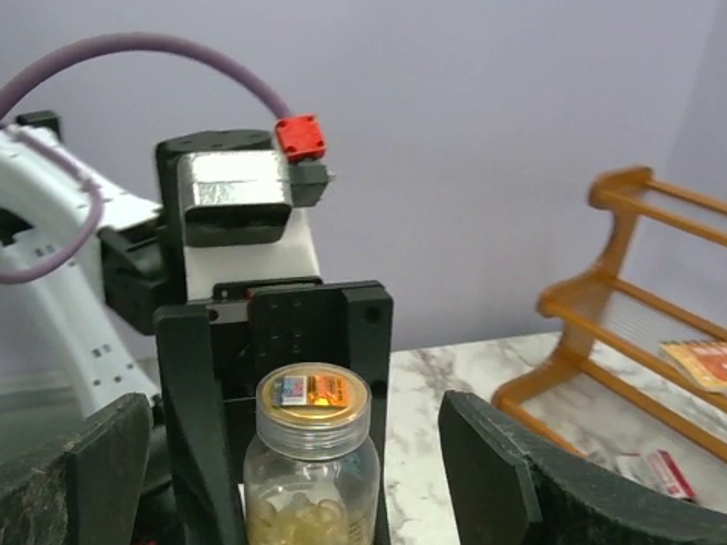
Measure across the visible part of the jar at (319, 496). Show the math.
Real span ≈ 4.7 cm
Edge pixels: (244, 496), (377, 496)
Span in pixels = 377 − 244 = 133 px
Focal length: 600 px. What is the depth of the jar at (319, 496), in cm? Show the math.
Distance = focal length × real span ÷ span in pixels = 600 × 4.7 ÷ 133 = 21.2 cm
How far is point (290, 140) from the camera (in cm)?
24.5
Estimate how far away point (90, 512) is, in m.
0.11
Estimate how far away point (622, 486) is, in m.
0.09
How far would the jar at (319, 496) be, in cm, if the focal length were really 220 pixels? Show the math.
Distance = focal length × real span ÷ span in pixels = 220 × 4.7 ÷ 133 = 7.8 cm
